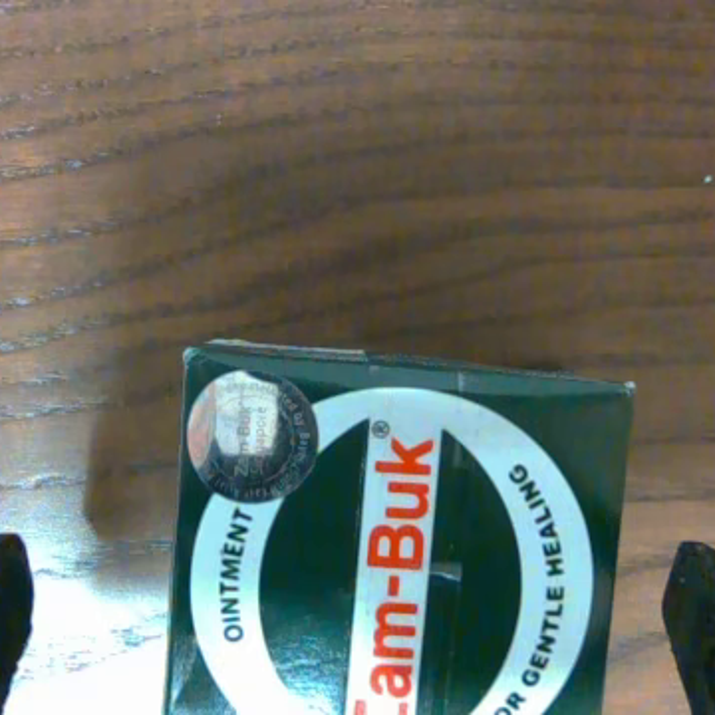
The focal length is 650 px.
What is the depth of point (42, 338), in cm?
10.9
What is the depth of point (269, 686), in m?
0.089
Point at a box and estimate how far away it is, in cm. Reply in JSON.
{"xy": [402, 483], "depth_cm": 8.7}
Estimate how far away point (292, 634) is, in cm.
8.8
